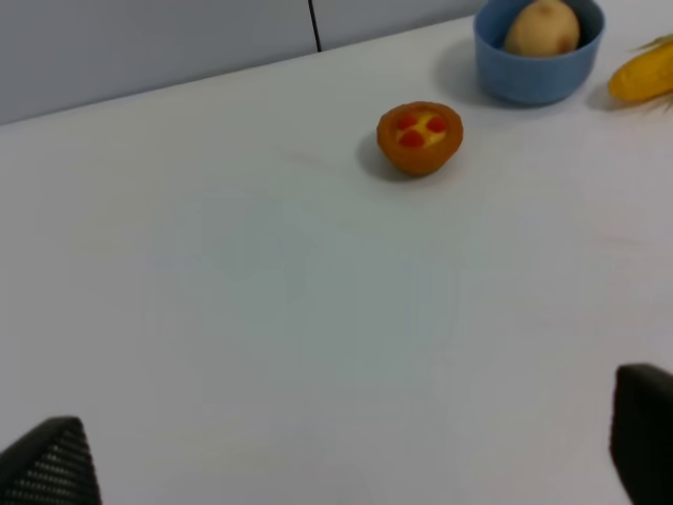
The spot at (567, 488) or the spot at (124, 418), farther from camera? The spot at (124, 418)
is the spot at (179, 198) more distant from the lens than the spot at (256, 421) Yep
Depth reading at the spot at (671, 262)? 47.4cm
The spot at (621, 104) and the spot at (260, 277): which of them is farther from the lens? The spot at (621, 104)
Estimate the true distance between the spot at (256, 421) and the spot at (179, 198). 24.7cm
